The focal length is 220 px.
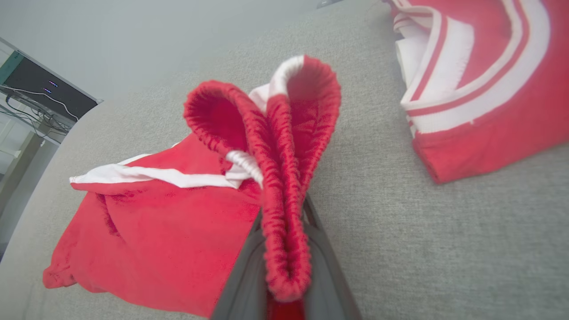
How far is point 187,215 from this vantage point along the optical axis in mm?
161

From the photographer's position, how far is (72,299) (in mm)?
224

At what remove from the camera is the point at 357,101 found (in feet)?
0.53

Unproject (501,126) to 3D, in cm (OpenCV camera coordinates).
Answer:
(10.4, -2.6, 10.1)

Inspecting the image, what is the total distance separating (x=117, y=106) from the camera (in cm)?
41.5

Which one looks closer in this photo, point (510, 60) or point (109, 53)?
point (510, 60)

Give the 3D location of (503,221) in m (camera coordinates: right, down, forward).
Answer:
(0.105, 0.020, 0.100)

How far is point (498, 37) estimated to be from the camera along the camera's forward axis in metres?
0.10

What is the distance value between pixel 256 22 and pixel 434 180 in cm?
59.9

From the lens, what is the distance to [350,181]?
13.9cm

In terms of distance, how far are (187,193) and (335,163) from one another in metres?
0.11

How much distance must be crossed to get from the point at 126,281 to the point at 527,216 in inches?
10.13

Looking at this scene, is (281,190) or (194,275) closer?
(281,190)

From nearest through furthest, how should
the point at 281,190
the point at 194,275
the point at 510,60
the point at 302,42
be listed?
the point at 281,190, the point at 510,60, the point at 194,275, the point at 302,42

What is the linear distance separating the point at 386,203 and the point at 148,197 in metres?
0.19

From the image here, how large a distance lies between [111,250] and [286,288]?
0.645 feet

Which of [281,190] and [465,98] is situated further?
[465,98]

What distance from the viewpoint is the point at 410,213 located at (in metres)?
0.12

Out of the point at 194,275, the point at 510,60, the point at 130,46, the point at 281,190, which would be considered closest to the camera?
the point at 281,190

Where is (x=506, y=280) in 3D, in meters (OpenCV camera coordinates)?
(0.099, 0.045, 0.093)

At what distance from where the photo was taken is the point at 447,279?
0.333ft

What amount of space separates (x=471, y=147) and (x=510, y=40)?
2.32 inches

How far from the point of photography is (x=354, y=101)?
6.39 inches
